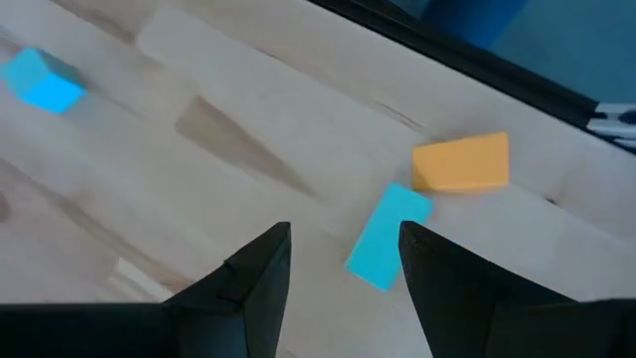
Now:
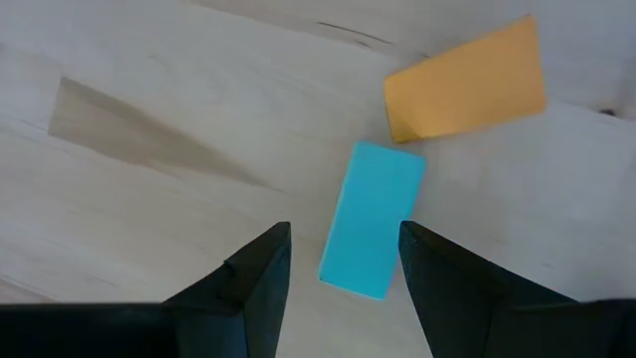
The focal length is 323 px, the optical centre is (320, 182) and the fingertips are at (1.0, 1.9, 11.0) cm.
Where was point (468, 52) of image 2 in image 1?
[469, 143]
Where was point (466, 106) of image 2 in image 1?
[463, 174]
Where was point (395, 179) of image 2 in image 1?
[412, 210]
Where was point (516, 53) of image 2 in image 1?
[496, 150]
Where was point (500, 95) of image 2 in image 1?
[484, 172]
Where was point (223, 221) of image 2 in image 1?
[283, 216]
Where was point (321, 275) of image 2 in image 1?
[348, 265]
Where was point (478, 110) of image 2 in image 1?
[470, 178]
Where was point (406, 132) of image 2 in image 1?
[422, 182]
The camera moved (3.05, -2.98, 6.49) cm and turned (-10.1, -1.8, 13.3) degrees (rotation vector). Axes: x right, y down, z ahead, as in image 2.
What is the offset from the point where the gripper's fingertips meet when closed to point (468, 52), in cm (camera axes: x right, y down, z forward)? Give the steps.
In image 1: (469, 143)
Lens distortion: small
Corrected for the turn = (469, 143) rotated by (10.1, 1.8, -13.3) degrees = (468, 45)
Shift in y = 45 - 52 = -7 px, too small to triangulate
Depth ≈ 11.1 cm
Right of the camera = (x - centre x) × depth / focal length = (468 - 320) × 11.1 / 323 = 5.1 cm
Down from the camera = (y - centre y) × depth / focal length = (52 - 182) × 11.1 / 323 = -4.5 cm
From the fingertips = (right, down, depth) - fingertips = (5.1, -4.5, 11.1) - (1.0, 1.9, 11.0) = (4.1, -6.4, 0.1) cm
Between the fingers? no
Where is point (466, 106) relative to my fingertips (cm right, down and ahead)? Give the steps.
In image 1: (463, 174)
Lens distortion: small
Corrected for the turn = (463, 174) rotated by (10.1, 1.8, -13.3) degrees = (467, 80)
Shift in y = 80 - 106 = -26 px
Pixels from centre = 80 - 182 = -102 px
Depth = (focal length × move down - pixels from centre × move ahead) / shift = (323 × (-2.98) - (-102) × 6.49) / (-26) = (-962.54 - (-661.98)) / (-26) = -300.56 / (-26) = 11.6 cm
Right of the camera = (x - centre x) × depth / focal length = (466 - 320) × 11.6 / 323 = 5.2 cm
Down from the camera = (y - centre y) × depth / focal length = (106 - 182) × 11.6 / 323 = -2.7 cm
From the fingertips = (right, down, depth) - fingertips = (5.2, -2.7, 11.6) - (1.0, 1.9, 11.0) = (4.2, -4.6, 0.6) cm
Between the fingers? no
